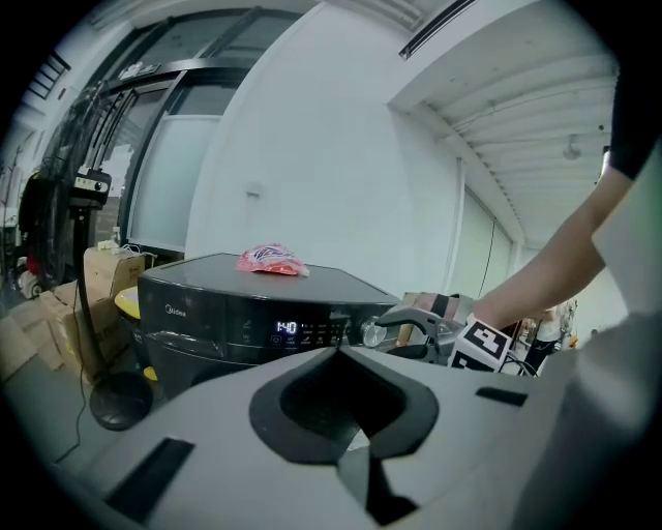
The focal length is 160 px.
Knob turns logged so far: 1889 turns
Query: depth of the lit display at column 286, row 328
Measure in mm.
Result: 248mm
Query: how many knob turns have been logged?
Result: 1889 turns
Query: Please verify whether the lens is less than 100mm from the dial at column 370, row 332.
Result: no
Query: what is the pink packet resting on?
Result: Top of a black appliance
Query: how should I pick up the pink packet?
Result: Pinch it gently, don't squash it
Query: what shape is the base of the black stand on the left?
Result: The base is a round disc.
